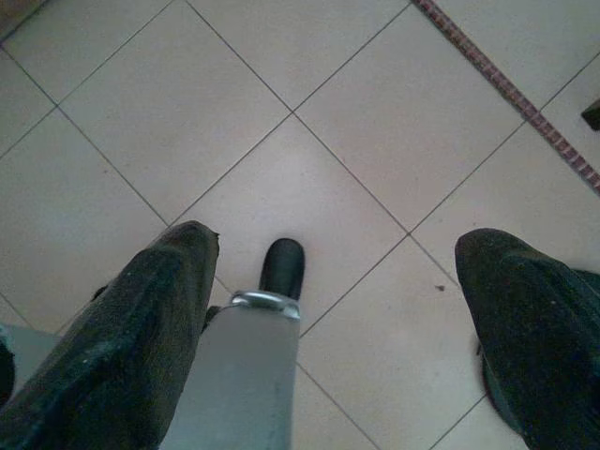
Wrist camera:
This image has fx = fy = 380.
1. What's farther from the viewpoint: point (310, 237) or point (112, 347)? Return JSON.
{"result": "point (310, 237)"}
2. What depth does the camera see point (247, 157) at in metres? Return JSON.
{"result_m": 0.657}
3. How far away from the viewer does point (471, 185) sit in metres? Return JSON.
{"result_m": 0.668}
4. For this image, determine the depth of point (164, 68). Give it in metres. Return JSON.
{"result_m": 0.654}
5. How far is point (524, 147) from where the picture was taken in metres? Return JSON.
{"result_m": 0.670}
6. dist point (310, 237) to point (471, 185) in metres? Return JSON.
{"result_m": 0.302}
